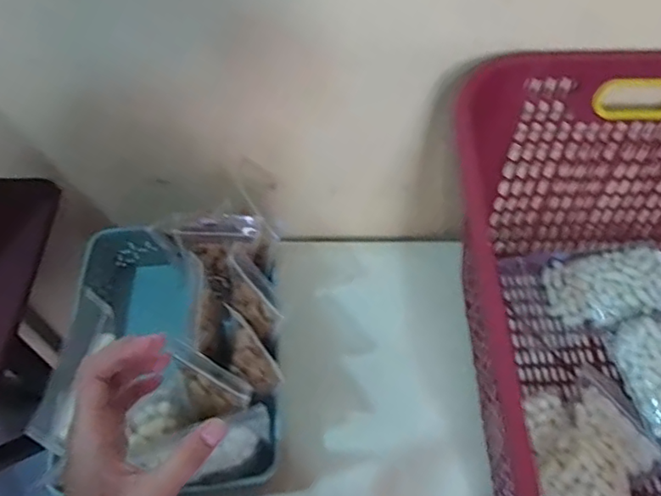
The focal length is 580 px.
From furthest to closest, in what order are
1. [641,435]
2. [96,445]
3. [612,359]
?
[612,359] → [641,435] → [96,445]

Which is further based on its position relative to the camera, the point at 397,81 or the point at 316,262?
the point at 316,262

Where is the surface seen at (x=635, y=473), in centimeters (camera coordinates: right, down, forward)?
(33.2, 24.6, 61.3)

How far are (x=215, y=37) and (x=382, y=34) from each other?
0.191 m

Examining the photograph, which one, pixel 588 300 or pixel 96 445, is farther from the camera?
pixel 588 300

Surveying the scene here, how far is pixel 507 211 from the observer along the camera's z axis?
2.460 ft

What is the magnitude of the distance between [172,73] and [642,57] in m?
0.504

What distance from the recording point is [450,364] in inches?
28.62

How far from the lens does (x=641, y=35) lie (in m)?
0.674

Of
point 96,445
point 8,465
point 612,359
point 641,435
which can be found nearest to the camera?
point 96,445

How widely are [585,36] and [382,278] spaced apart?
39.5cm

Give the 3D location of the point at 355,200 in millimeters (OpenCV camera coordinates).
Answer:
(36, -68, 815)

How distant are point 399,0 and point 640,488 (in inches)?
24.06

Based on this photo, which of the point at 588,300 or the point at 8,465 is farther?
the point at 588,300

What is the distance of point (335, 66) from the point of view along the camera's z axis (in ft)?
2.277

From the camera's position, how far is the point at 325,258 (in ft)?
2.648

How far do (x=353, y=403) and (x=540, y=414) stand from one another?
217 millimetres

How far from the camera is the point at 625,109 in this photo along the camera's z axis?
2.017ft

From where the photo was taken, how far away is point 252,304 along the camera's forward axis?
0.636 meters

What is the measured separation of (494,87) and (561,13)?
204mm

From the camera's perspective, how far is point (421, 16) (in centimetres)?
66.8

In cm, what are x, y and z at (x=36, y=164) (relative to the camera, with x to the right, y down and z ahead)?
(-35.9, -10.2, 72.3)

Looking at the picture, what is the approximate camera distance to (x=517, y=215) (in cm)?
76.0
